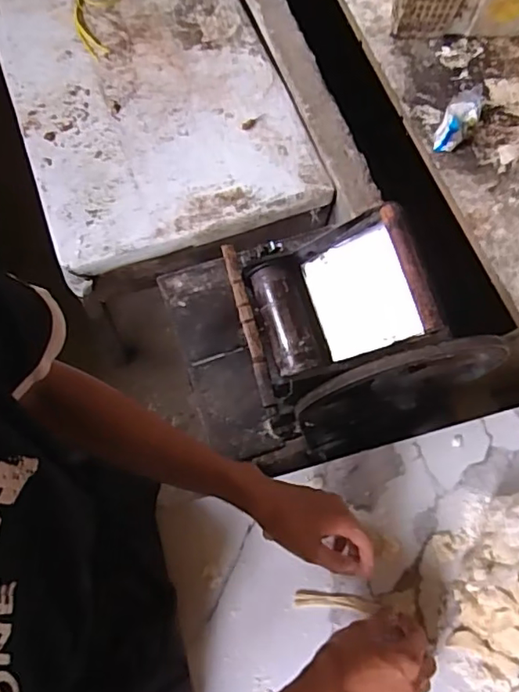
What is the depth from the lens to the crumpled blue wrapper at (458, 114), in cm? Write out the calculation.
Edges: (481, 85), (438, 153)
Actual size across the line of sight ≈ 15.1 cm
Size in the image = sqrt((481 - 438)^2 + (153 - 85)^2) = 80 px
Focal length ≈ 560 px
Depth = focal length * actual size / size in the image = 560 * 15.1 / 80 = 105.7 cm
